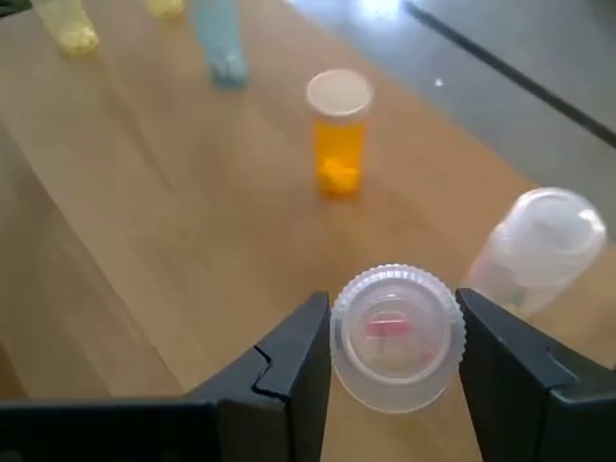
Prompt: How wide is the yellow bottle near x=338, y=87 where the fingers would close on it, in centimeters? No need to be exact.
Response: approximately 2 centimeters

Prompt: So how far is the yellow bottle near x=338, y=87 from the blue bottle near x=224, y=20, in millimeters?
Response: approximately 96 millimeters

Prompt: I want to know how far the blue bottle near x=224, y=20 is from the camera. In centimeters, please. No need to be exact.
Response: approximately 22 centimeters

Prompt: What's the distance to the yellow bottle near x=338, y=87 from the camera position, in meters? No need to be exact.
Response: approximately 0.17 meters

